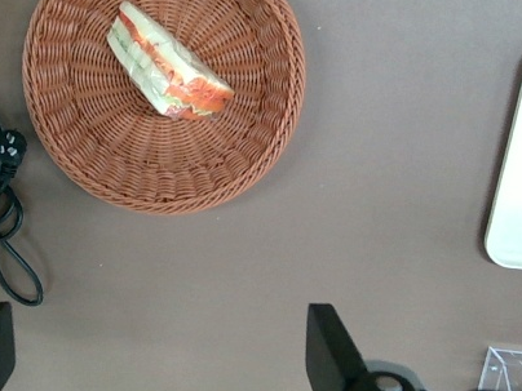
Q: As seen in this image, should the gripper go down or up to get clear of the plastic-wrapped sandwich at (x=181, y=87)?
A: Down
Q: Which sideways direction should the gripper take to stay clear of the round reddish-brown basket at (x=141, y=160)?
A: Right
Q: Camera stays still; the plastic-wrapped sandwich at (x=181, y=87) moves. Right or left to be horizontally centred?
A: Right
